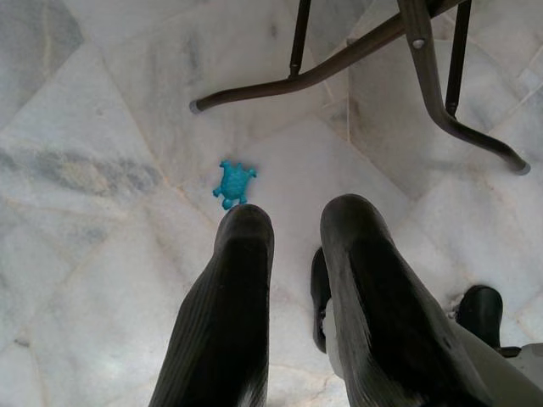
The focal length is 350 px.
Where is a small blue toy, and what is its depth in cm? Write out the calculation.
Position in the image: (236, 178)
Edge pixels: (224, 209), (240, 163)
Size in pixels = √((240 − 224)² + (209 − 163)²) = 49 px
Real size ≈ 9.0 cm
Depth = focal length × real size ÷ size in pixels = 350 × 9.0 ÷ 49 = 64.3 cm
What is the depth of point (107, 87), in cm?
69.5
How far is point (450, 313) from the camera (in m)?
0.635
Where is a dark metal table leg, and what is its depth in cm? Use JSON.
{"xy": [428, 84], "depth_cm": 39.3}
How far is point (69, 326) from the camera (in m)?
0.669
